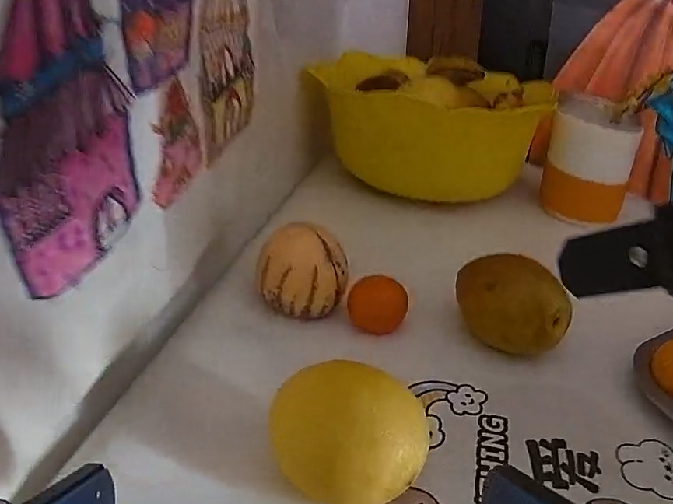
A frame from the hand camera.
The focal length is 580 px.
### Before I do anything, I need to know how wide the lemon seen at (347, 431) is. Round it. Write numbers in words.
six centimetres

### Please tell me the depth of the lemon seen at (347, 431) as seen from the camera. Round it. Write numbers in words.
twenty centimetres

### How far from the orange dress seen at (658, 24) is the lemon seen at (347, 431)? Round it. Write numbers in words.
seventy-nine centimetres

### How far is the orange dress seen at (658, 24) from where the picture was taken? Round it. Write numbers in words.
sixty-one centimetres

